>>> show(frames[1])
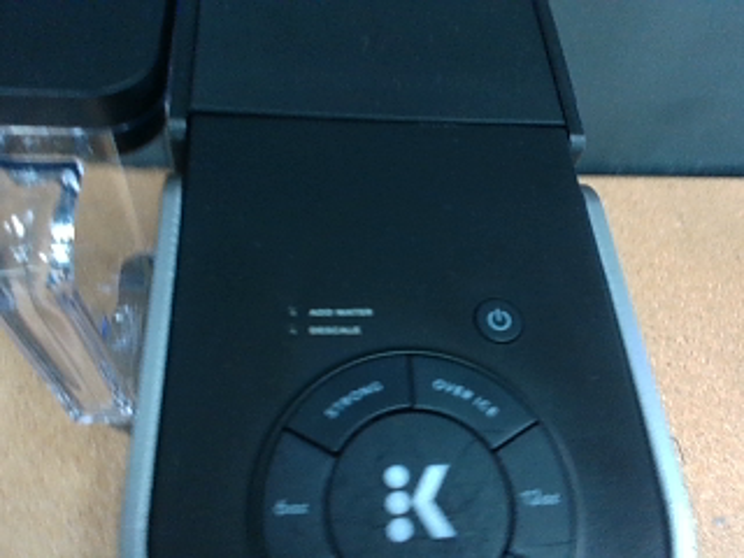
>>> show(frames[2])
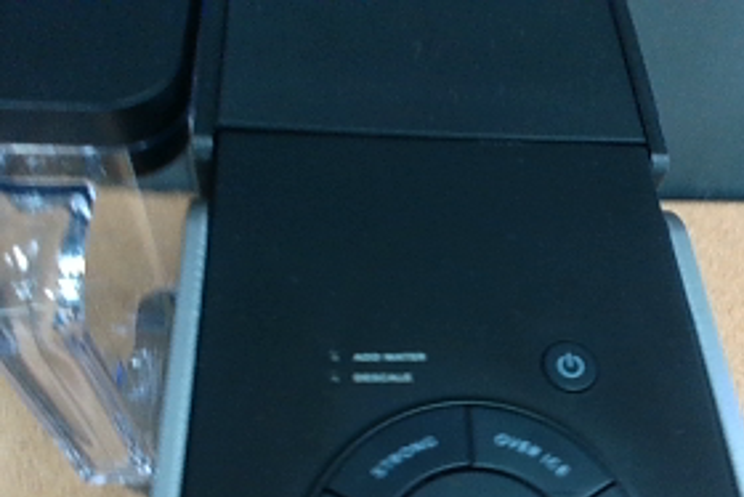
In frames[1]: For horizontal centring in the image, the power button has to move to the left.
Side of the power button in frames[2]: right.
